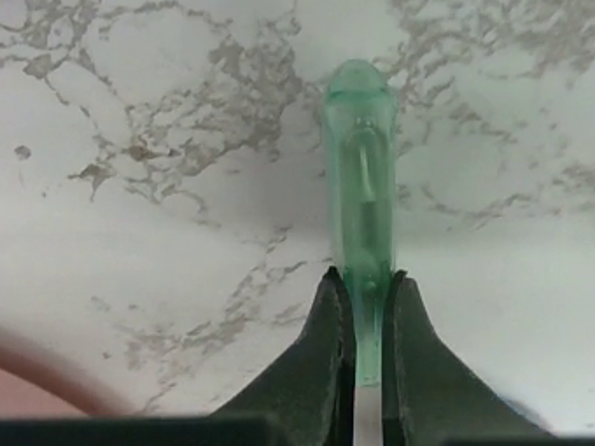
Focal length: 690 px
Which is closer: pixel (140, 306), pixel (212, 226)? Answer in JSON.
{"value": "pixel (212, 226)"}
What distance is pixel (9, 336) from the camera at? In millimetres, please. Answer in JSON.
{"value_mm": 247}
How much distance separates the camera from pixel (114, 305)? In millimetres, please. Answer in JSON.
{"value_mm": 218}
Tell me the distance between the camera and pixel (328, 212). In millimetres, please. Answer in JSON.
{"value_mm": 169}
What's the camera depth reading for pixel (161, 357)? In millimetres, please. Answer in JSON.
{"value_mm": 228}
distance pixel (114, 305) and pixel (212, 226)
In millimetres, please. Answer in JSON.
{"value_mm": 53}
What distance separates pixel (238, 299) from the camera? In millimetres, please. Answer in JSON.
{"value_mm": 200}
